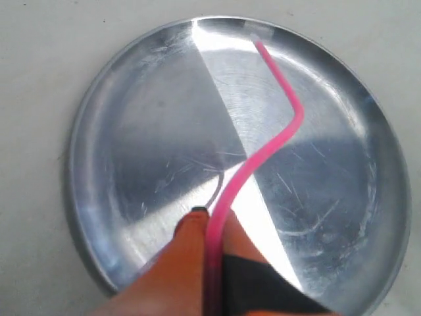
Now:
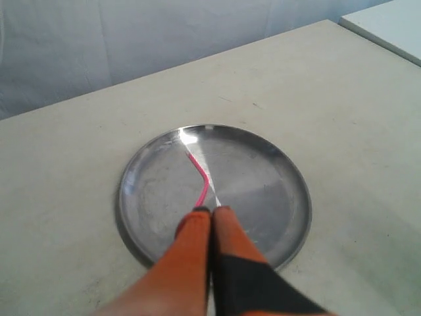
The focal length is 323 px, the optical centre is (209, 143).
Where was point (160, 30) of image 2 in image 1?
out of view
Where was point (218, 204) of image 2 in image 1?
[257, 178]
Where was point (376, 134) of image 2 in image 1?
out of view
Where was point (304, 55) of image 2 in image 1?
out of view
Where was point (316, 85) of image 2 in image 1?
out of view
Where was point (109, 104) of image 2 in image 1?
out of view
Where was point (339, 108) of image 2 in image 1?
out of view
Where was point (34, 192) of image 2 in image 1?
out of view
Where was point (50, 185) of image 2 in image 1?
out of view
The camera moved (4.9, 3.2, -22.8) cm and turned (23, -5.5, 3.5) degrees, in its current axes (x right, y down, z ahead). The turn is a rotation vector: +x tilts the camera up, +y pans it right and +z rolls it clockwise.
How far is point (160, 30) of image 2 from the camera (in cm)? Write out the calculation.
Same point in image 1: out of view, so can't triangulate
Estimated depth ≈ 67.3 cm
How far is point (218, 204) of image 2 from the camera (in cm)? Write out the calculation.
Same point in image 1: (257, 178)
Lens distortion: small
Without the rotation = (257, 178) rotated by (-23, 5.5, -3.5) degrees = (305, 321)
Parallax in y = 321 − 204 = 117 px
Pixels from centre = 321 − 143 = 178 px
Depth = (focal length × move down − pixels from centre × move ahead) / parallax = (323 × 3.2 − 178 × (-22.8)) / 117 = (1033.6 − (-4058.4)) / 117 = 5092 / 117 = 43.5 cm
